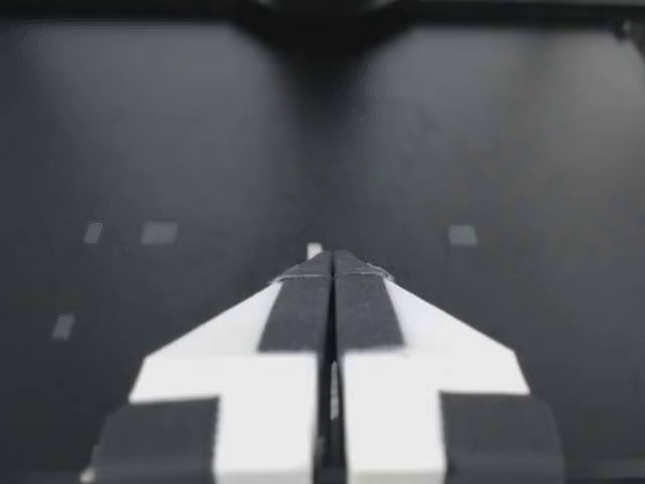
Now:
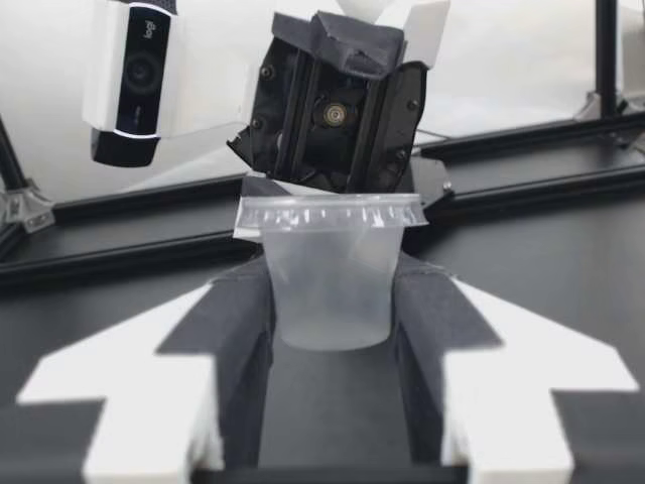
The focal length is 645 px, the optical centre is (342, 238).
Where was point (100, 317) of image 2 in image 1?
[65, 56]
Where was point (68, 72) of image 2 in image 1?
out of view
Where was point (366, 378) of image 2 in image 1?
[314, 154]
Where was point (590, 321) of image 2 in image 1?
[505, 135]
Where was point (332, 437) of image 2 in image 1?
[282, 197]
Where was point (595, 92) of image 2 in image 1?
out of view
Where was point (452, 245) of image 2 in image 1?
[404, 45]
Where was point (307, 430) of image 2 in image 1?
[262, 188]
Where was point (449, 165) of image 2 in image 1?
out of view
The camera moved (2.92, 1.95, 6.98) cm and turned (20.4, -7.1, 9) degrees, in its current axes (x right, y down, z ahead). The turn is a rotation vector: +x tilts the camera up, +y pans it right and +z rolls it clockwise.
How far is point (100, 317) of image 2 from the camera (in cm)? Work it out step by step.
Match in image 1: (65, 56)
Lens distortion: small
With the camera's turn undone = (65, 56) rotated by (-20.4, 7.1, -9) degrees = (155, 329)
Disparity in x = 155 − 100 = 55 px
Pixels from centre = 155 − 342 = -187 px
Depth = (focal length × move right − pixels from centre × move ahead) ÷ disparity = (645 × 2.92 − (-187) × 6.98) ÷ 55 = (1883.4 − (-1305.26)) ÷ 55 = 3188.66 ÷ 55 = 58.0 cm
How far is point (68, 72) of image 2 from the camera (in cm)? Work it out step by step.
Match in image 1: out of view, so can't triangulate
Depth by eye ≈ 84.0 cm
